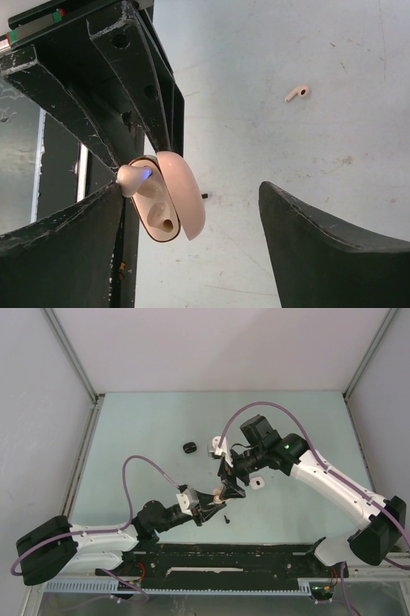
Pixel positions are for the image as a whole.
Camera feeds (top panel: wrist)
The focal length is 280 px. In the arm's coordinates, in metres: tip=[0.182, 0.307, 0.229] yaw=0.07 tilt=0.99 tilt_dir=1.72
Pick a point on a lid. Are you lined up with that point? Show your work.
Lid: at (188, 202)
Going straight down, the gripper lands at: (189, 187)
Offset right in the image ≈ 0.000 m
Offset up in the image ≈ -0.007 m
Image right, in the arm's axes = (cos(yaw), sin(yaw)) = (cos(0.07), sin(0.07)) = (0.998, 0.070)
Image up, in the arm's axes = (-sin(yaw), cos(yaw)) = (-0.070, 0.998)
Move = offset right × image right + offset up × image up = 0.000 × (0.998, 0.070) + (-0.007) × (-0.070, 0.998) = (0.000, -0.007) m
Target = tip + move = (0.182, 0.307) + (0.000, -0.007) = (0.182, 0.300) m
Length of the move = √(0.000² + (-0.007)²) = 0.007 m
Lined up (within 0.02 m)? 0.007 < 0.02, so yes
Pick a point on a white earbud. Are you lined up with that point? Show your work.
White earbud: at (297, 93)
Going straight down, the gripper lands at: (189, 187)
Offset right in the image ≈ 0.114 m
Offset up in the image ≈ 0.118 m
Image right, in the arm's axes = (cos(yaw), sin(yaw)) = (cos(0.07), sin(0.07)) = (0.998, 0.070)
Image up, in the arm's axes = (-sin(yaw), cos(yaw)) = (-0.070, 0.998)
Move = offset right × image right + offset up × image up = 0.114 × (0.998, 0.070) + 0.118 × (-0.070, 0.998) = (0.106, 0.126) m
Target = tip + move = (0.182, 0.307) + (0.106, 0.126) = (0.288, 0.433) m
Length of the move = √(0.106² + 0.126²) = 0.165 m
Lined up (within 0.02 m)? 0.165 ≥ 0.02, so no
